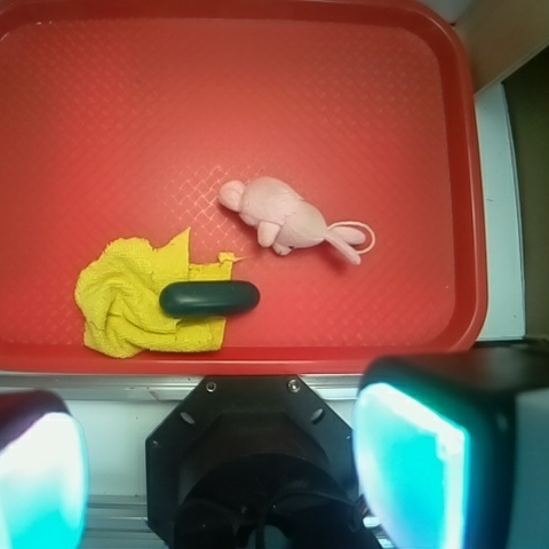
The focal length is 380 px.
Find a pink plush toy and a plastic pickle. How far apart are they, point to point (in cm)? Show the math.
Pink plush toy: pixel (288, 216), depth: about 25.7 cm
Plastic pickle: pixel (208, 299), depth: about 25.1 cm
Difference across the image: about 7.8 cm
Depth difference = 25.7 - 25.1 = 0.6 cm
Total distance = sqrt(difference across the image^2 + depth difference^2) = sqrt(7.8^2 + 0.6^2) = 7.8 cm
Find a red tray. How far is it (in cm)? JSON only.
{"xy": [220, 360], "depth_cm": 26.7}
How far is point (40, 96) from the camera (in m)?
0.292
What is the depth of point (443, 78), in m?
0.300
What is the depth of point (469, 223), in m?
0.285
